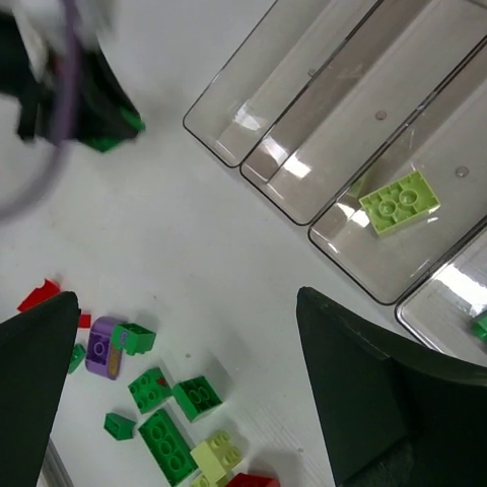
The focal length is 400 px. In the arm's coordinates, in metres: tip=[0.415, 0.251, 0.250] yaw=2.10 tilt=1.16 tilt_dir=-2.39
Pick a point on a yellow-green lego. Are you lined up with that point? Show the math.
Yellow-green lego: at (215, 456)
Where the gripper would land if lowered straight down: (312, 321)
Gap right in the picture ~ -0.082 m
Gap up in the picture ~ -0.109 m
Picture right, in the arm's axes = (cos(yaw), sin(yaw)) = (cos(2.10), sin(2.10)) = (-0.505, 0.863)
Picture up, in the arm's axes = (-sin(yaw), cos(yaw)) = (-0.863, -0.505)
Move = gap right * picture right + gap up * picture up = -0.082 * (-0.505, 0.863) + (-0.109) * (-0.863, -0.505) = (0.135, -0.016) m
Target = tip + move = (0.415, 0.251) + (0.135, -0.016) = (0.550, 0.235) m
Length of the move = sqrt(0.135**2 + (-0.016)**2) = 0.136 m
Lined up (within 0.02 m)? 0.136 >= 0.02, so no
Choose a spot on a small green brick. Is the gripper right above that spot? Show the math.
Small green brick: at (150, 390)
Where the gripper would land if lowered straight down: (312, 321)
Gap right in the picture ~ -0.155 m
Gap up in the picture ~ -0.061 m
Picture right, in the arm's axes = (cos(yaw), sin(yaw)) = (cos(2.10), sin(2.10)) = (-0.505, 0.863)
Picture up, in the arm's axes = (-sin(yaw), cos(yaw)) = (-0.863, -0.505)
Move = gap right * picture right + gap up * picture up = -0.155 * (-0.505, 0.863) + (-0.061) * (-0.863, -0.505) = (0.131, -0.103) m
Target = tip + move = (0.415, 0.251) + (0.131, -0.103) = (0.546, 0.148) m
Length of the move = sqrt(0.131**2 + (-0.103)**2) = 0.167 m
Lined up (within 0.02 m)? 0.167 >= 0.02, so no
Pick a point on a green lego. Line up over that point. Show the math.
Green lego: at (407, 200)
Where the gripper would land if lowered straight down: (312, 321)
Gap right in the picture ~ 0.084 m
Gap up in the picture ~ 0.085 m
Picture right, in the arm's axes = (cos(yaw), sin(yaw)) = (cos(2.10), sin(2.10)) = (-0.505, 0.863)
Picture up, in the arm's axes = (-sin(yaw), cos(yaw)) = (-0.863, -0.505)
Move = gap right * picture right + gap up * picture up = 0.084 * (-0.505, 0.863) + 0.085 * (-0.863, -0.505) = (-0.116, 0.030) m
Target = tip + move = (0.415, 0.251) + (-0.116, 0.030) = (0.299, 0.281) m
Length of the move = sqrt((-0.116)**2 + 0.030**2) = 0.120 m
Already lined up (within 0.02 m)? 0.120 >= 0.02, so no
